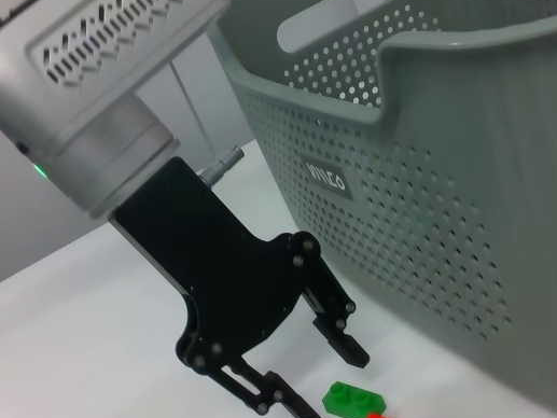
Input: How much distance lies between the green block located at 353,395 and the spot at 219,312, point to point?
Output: 10.3 centimetres
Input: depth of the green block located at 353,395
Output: 35.5 centimetres
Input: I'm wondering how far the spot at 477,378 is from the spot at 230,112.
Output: 57.7 centimetres
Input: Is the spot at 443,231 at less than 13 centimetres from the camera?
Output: no
